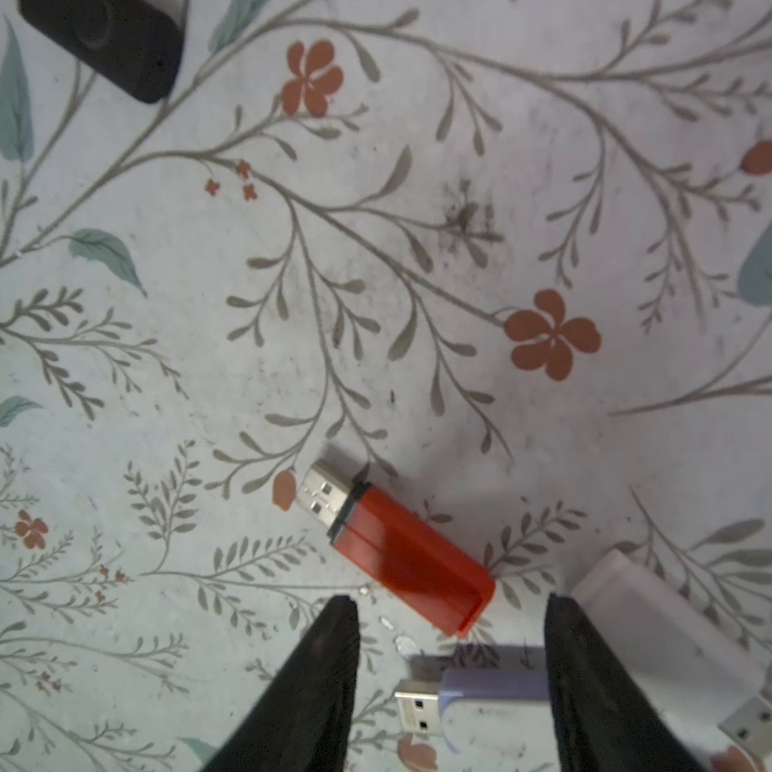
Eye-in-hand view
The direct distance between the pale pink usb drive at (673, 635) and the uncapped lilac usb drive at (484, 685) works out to 1.8 in.
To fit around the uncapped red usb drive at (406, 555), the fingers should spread 0.7 in.
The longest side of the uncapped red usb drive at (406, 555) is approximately 2.1 in.
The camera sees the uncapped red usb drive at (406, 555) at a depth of 4.1 in.
